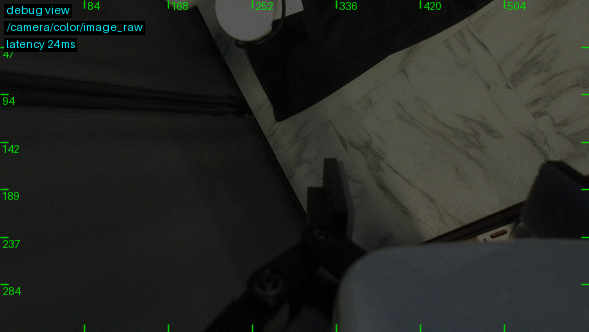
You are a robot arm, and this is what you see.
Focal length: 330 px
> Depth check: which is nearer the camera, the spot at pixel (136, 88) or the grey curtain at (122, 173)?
grey curtain at (122, 173)
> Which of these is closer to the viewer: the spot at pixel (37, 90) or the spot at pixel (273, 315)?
spot at pixel (273, 315)
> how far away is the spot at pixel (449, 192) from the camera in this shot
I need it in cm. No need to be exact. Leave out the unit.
61
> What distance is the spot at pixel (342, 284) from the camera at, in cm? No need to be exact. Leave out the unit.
8
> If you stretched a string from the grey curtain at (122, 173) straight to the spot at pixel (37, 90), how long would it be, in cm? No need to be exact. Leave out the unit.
15
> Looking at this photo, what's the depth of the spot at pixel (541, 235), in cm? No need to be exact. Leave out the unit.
14
